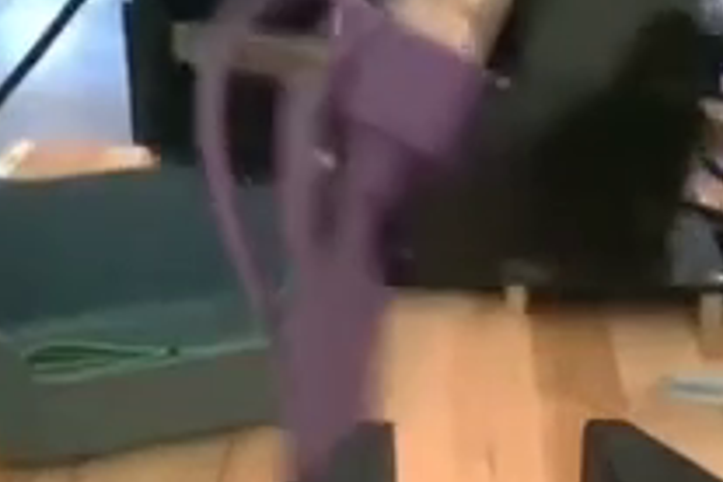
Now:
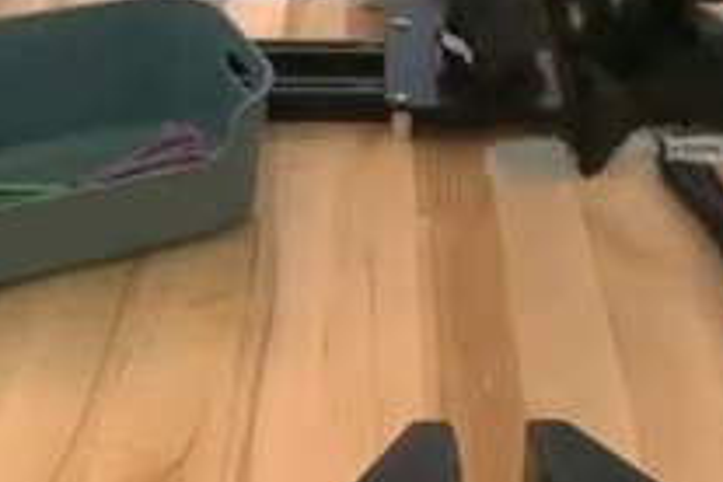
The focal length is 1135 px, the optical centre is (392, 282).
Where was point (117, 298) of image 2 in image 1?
[214, 480]
